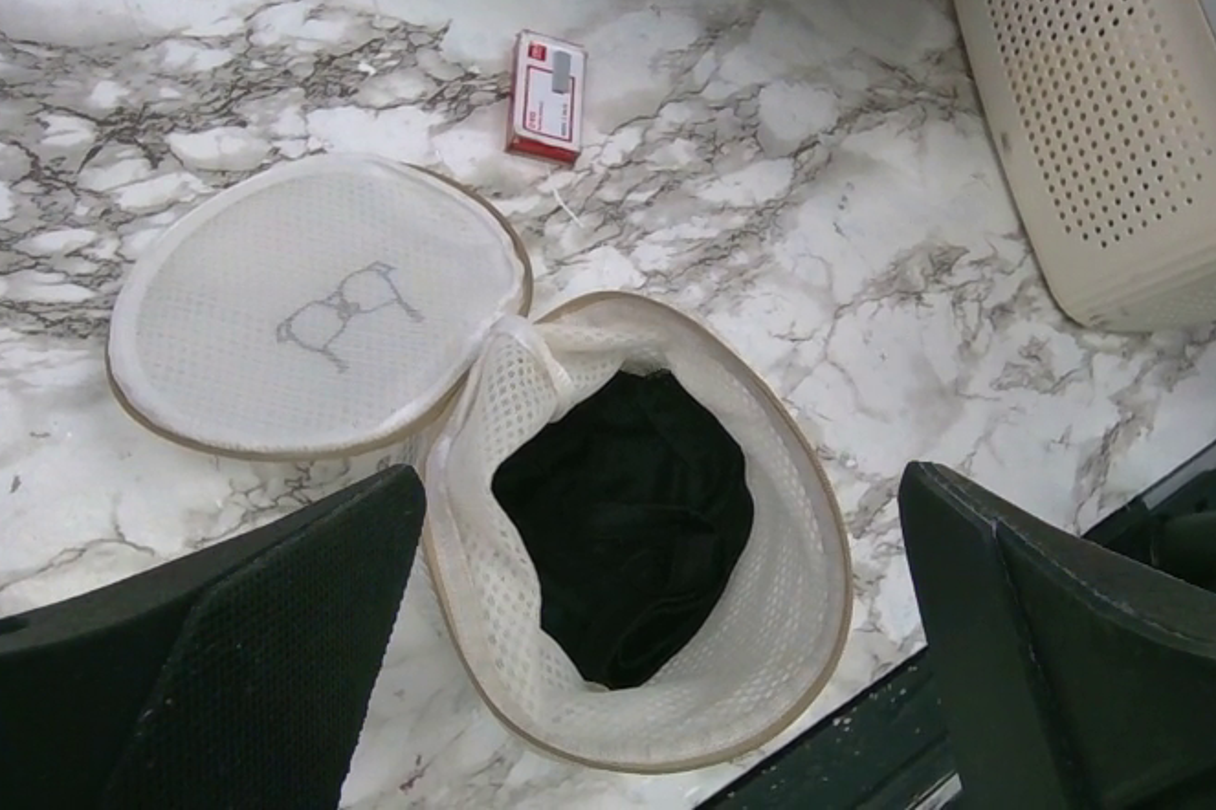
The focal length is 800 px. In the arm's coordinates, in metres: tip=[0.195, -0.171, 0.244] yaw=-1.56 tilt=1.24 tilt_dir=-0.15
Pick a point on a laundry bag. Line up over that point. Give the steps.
Laundry bag: at (321, 332)
Where the gripper would land: (511, 553)
Gap right in the picture ~ -0.070 m
Gap up in the picture ~ 0.096 m
Picture right, in the arm's axes = (cos(yaw), sin(yaw)) = (cos(-1.56), sin(-1.56)) = (0.011, -1.000)
Picture up, in the arm's axes = (-sin(yaw), cos(yaw)) = (1.000, 0.011)
Move = gap right * picture right + gap up * picture up = -0.070 * (0.011, -1.000) + 0.096 * (1.000, 0.011) = (0.095, 0.071) m
Goal = tip + move = (0.195, -0.171) + (0.095, 0.071) = (0.290, -0.100) m
Length of the move = sqrt(0.095**2 + 0.071**2) = 0.119 m
Lined up to begin with (within 0.02 m)? 0.119 >= 0.02, so no
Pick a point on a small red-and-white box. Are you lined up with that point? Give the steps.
Small red-and-white box: at (547, 59)
Where the gripper would land: (511, 553)
Gap right in the picture ~ 0.019 m
Gap up in the picture ~ 0.275 m
Picture right, in the arm's axes = (cos(yaw), sin(yaw)) = (cos(-1.56), sin(-1.56)) = (0.011, -1.000)
Picture up, in the arm's axes = (-sin(yaw), cos(yaw)) = (1.000, 0.011)
Move = gap right * picture right + gap up * picture up = 0.019 * (0.011, -1.000) + 0.275 * (1.000, 0.011) = (0.275, -0.016) m
Goal = tip + move = (0.195, -0.171) + (0.275, -0.016) = (0.470, -0.187) m
Length of the move = sqrt(0.275**2 + (-0.016)**2) = 0.275 m
Lined up (within 0.02 m)? 0.275 >= 0.02, so no
